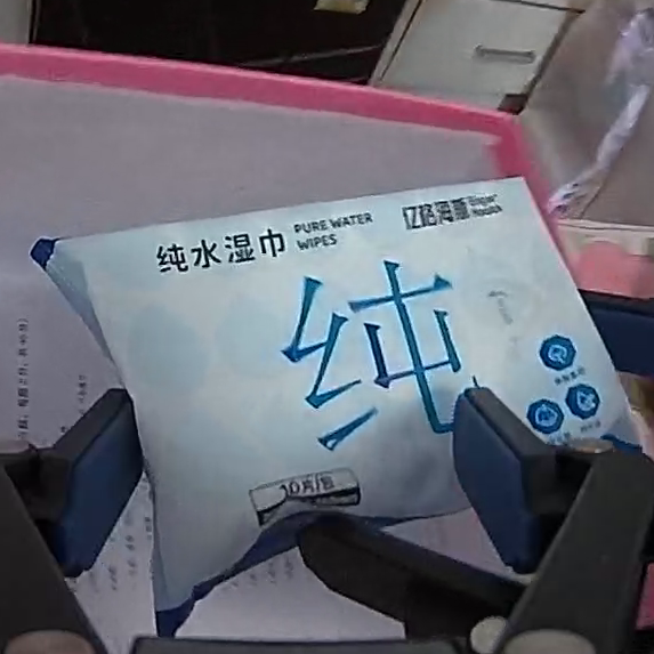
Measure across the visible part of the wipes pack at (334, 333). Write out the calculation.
Physical size ≈ 6.5 cm
Opposite edges: (294, 206), (394, 519)
Apparent size = √((394 − 294)² + (519 − 206)²) = 329 px
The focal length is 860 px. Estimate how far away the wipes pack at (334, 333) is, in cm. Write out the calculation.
Depth = focal length × physical size ÷ apparent size = 860 × 6.5 ÷ 329 = 17.0 cm
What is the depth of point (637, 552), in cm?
7.6
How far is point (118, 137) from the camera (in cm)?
25.1
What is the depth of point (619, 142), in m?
1.158
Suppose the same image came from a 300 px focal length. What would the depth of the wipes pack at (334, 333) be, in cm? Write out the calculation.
Depth = focal length × physical size ÷ apparent size = 300 × 6.5 ÷ 329 = 5.9 cm
